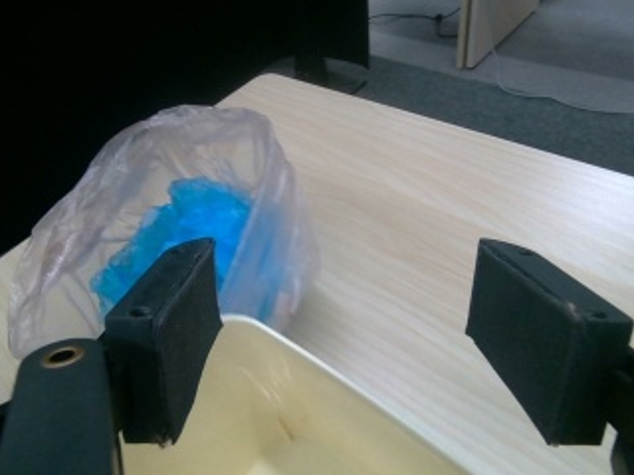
What's nearer the camera in this picture, pixel (377, 183) or pixel (611, 153)?
pixel (377, 183)
Along the viewing direction, how far away is pixel (409, 339) in m? Roughly is fine.
0.32
What distance separates pixel (621, 240) from pixel (42, 194) in m? Roughly is fine.
1.29
Let me know the depth of pixel (333, 293). I need it in m. Roughly is fine.
0.36
Which of pixel (135, 103) or pixel (621, 240) is the shorter distance from the camera?
pixel (621, 240)
Pixel (42, 194): more than 2m from the lens or not? Answer yes or no.
no
